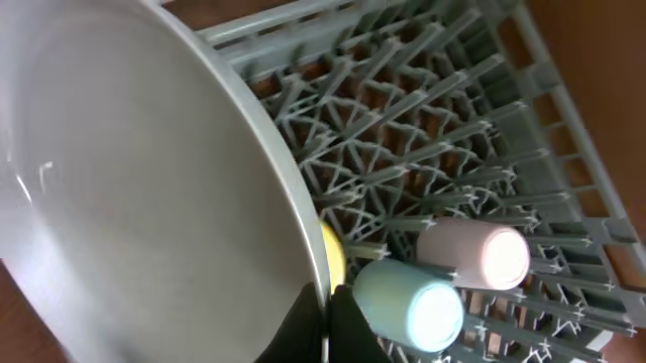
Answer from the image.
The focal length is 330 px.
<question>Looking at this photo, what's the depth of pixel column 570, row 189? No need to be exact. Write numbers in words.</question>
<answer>Thirty-eight centimetres.</answer>
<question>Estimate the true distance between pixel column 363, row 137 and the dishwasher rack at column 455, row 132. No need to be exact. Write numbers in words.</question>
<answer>Ten centimetres.</answer>
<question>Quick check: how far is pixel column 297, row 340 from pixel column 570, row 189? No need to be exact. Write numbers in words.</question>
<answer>Forty-three centimetres.</answer>
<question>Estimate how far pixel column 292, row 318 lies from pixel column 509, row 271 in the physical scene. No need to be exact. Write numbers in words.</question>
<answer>Twenty-seven centimetres.</answer>
